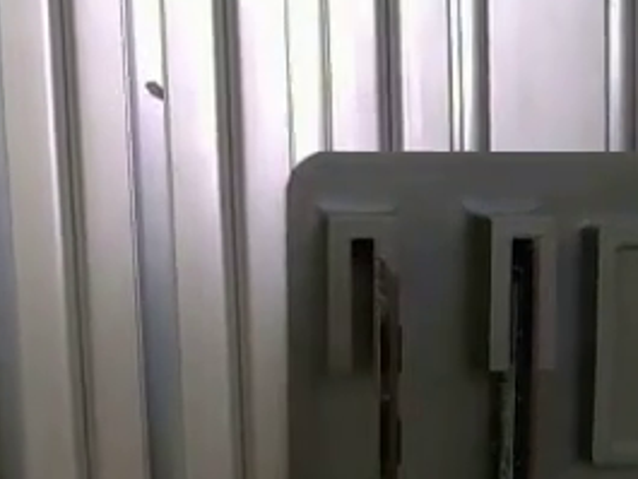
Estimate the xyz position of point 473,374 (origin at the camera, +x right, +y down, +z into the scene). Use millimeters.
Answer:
(37, 33, 230)

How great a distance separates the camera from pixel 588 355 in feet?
0.751

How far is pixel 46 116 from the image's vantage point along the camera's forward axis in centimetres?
23.1

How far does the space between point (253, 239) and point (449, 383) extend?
5.9 centimetres

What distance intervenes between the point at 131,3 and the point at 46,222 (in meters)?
0.057

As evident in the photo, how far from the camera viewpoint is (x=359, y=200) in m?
0.228

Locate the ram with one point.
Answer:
[384,403]

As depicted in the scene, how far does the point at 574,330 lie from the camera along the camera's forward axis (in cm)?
22.8

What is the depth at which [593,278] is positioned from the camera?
0.742ft

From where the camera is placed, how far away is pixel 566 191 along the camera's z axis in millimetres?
228

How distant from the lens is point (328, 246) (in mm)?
216

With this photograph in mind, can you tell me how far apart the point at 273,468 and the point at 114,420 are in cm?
4.1

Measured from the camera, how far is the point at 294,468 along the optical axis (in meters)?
0.232

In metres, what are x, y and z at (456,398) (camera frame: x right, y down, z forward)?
(0.033, 0.039, 0.230)

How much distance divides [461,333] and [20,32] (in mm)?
128
